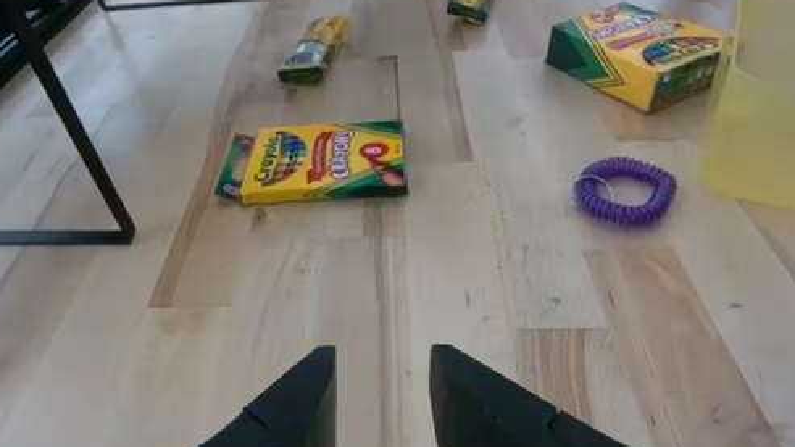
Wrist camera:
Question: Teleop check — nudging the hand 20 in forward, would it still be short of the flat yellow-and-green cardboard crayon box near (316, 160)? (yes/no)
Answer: no

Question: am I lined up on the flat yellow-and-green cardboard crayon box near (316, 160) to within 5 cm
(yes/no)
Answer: yes

